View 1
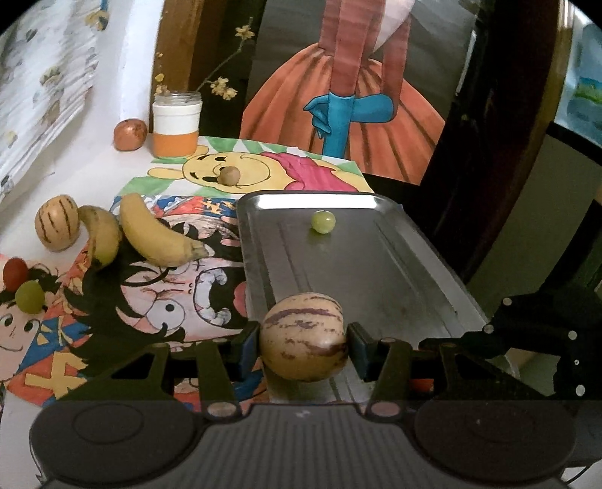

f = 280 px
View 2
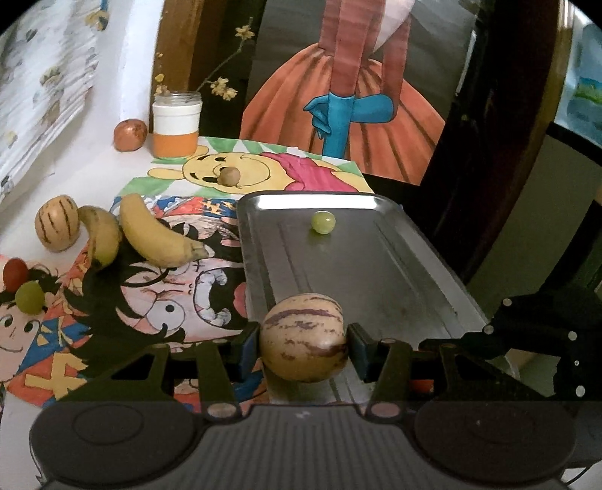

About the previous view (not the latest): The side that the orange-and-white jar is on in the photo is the left.
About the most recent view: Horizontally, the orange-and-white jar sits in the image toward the left.
